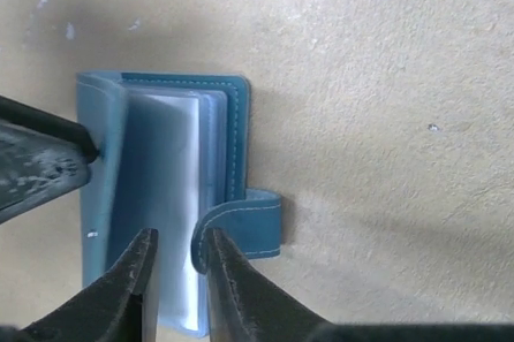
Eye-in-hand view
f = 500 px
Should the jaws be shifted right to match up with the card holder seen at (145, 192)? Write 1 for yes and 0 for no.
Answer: 0
